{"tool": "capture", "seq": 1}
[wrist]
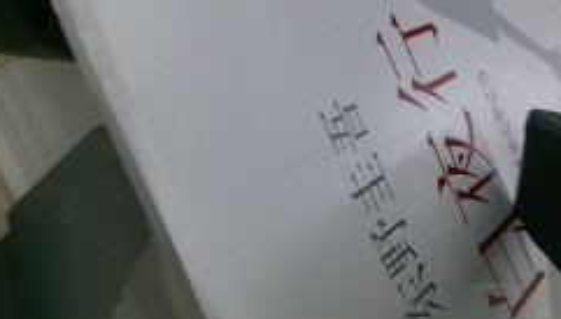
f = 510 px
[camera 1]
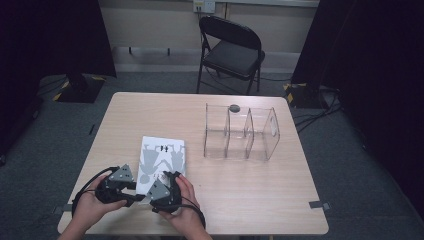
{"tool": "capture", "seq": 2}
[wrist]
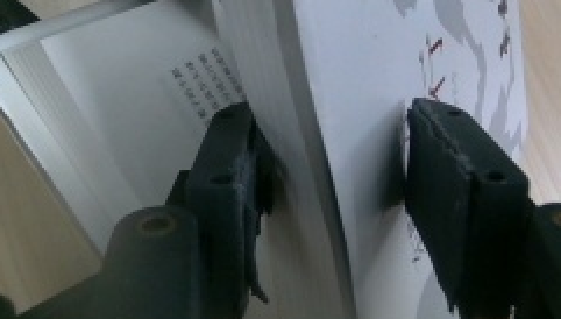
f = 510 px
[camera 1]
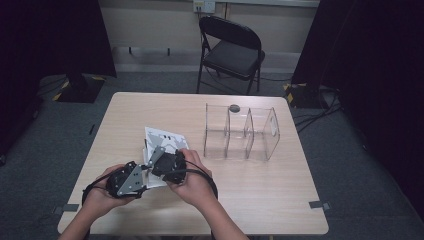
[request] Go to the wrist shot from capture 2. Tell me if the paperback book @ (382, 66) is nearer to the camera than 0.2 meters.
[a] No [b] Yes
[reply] b
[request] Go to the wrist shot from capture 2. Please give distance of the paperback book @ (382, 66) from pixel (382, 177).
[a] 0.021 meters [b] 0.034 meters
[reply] a
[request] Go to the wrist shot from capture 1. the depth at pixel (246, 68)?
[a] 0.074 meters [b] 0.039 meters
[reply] a
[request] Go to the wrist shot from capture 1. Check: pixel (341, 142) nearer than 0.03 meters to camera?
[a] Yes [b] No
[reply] b
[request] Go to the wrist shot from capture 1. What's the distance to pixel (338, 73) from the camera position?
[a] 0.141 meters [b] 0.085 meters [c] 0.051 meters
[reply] b
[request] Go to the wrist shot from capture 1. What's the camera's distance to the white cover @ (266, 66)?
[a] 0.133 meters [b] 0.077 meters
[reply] b
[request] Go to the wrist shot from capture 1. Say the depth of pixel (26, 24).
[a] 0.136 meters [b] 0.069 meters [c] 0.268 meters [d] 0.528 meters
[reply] b
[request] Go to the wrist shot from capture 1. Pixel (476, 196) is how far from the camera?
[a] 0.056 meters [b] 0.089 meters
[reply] b
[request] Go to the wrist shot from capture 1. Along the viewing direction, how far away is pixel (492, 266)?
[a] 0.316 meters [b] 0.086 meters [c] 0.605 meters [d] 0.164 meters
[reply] b
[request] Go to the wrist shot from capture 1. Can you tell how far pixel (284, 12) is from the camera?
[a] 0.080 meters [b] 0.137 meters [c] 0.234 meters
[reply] a
